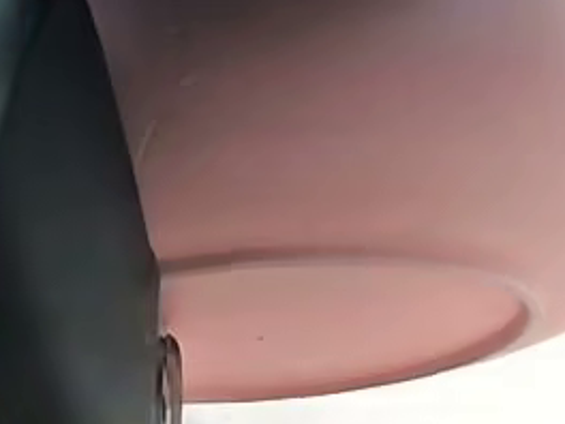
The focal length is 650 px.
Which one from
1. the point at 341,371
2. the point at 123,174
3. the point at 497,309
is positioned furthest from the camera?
the point at 341,371

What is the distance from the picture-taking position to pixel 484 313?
138mm

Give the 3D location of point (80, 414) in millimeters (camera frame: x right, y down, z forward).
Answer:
(-21, 20, 67)

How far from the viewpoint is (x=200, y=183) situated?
0.283ft

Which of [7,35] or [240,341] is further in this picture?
[240,341]

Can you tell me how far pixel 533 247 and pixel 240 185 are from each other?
1.93 inches

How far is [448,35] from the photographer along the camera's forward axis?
0.079 metres

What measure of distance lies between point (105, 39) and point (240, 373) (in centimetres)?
10.1

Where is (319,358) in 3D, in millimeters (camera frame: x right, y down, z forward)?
(8, 34, 158)

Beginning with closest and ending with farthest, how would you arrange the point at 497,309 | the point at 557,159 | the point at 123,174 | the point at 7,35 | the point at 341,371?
the point at 7,35, the point at 123,174, the point at 557,159, the point at 497,309, the point at 341,371

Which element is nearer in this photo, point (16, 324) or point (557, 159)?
point (16, 324)

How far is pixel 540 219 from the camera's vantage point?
0.102 meters

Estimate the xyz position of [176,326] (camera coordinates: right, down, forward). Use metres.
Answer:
(-0.021, 0.022, 0.130)

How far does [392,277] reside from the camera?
0.390 feet

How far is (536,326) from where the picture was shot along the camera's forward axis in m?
0.140

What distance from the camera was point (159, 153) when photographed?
0.083 meters

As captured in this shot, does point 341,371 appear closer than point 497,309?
No

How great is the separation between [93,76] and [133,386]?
0.115ft

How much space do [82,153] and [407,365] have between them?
5.21 inches

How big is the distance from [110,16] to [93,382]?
43 mm

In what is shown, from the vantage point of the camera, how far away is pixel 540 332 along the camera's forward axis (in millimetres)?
147

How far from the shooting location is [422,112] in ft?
0.275
